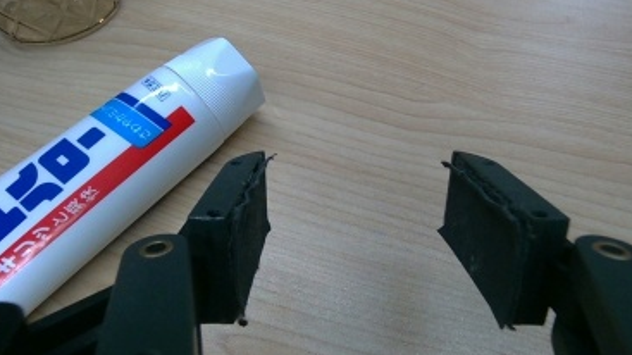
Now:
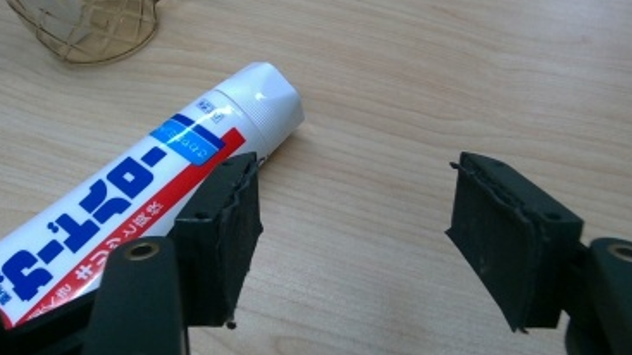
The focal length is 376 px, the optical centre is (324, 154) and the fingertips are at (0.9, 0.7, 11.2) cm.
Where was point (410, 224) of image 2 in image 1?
[376, 212]
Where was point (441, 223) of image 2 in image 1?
[411, 211]
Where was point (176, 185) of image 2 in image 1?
[115, 168]
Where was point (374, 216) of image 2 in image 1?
[338, 203]
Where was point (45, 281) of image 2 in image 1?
out of view
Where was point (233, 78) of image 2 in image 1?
[184, 54]
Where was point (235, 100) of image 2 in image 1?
[183, 78]
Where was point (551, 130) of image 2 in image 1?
[531, 112]
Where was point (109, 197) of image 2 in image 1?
[39, 182]
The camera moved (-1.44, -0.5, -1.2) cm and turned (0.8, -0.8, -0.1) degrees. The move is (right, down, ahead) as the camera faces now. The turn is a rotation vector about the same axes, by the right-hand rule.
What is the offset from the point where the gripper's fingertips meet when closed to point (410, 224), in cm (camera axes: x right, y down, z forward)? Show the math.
Match in image 1: (376, 212)
Lens distortion: small
With the camera's turn undone = (376, 212) rotated by (-0.8, 0.8, 0.1) degrees = (381, 218)
Parallax in x = 381 − 410 = -29 px
Pixels from centre = 381 − 324 = 57 px
Depth = (focal length × move right − pixels from centre × move ahead) ÷ parallax = (376 × (-1.44) − 57 × (-1.2)) ÷ (-29) = (-541.44 − (-68.4)) ÷ (-29) = -473.04 ÷ (-29) = 16.3 cm
Right of the camera = (x − centre x) × depth ÷ focal length = (410 − 324) × 16.3 ÷ 376 = 3.7 cm
Down from the camera = (y − centre y) × depth ÷ focal length = (224 − 154) × 16.3 ÷ 376 = 3.0 cm
From the fingertips = (right, down, depth) − fingertips = (3.7, 3.0, 16.3) − (0.9, 0.7, 11.2) = (2.8, 2.3, 5.1) cm
Would the fingertips close on that exact spot? no
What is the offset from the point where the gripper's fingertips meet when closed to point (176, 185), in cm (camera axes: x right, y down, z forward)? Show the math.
Match in image 1: (115, 168)
Lens distortion: small
With the camera's turn undone = (115, 168) rotated by (-0.8, 0.8, 0.1) degrees = (122, 173)
Parallax in x = 122 − 176 = -54 px
Pixels from centre = 122 − 324 = -202 px
Depth = (focal length × move right − pixels from centre × move ahead) ÷ parallax = (376 × (-1.44) − (-202) × (-1.2)) ÷ (-54) = (-541.44 − 242.4) ÷ (-54) = -783.84 ÷ (-54) = 14.5 cm
Right of the camera = (x − centre x) × depth ÷ focal length = (176 − 324) × 14.5 ÷ 376 = -5.7 cm
Down from the camera = (y − centre y) × depth ÷ focal length = (185 − 154) × 14.5 ÷ 376 = 1.2 cm
From the fingertips = (right, down, depth) − fingertips = (-5.7, 1.2, 14.5) − (0.9, 0.7, 11.2) = (-6.6, 0.5, 3.3) cm
Would the fingertips close on that exact spot? no
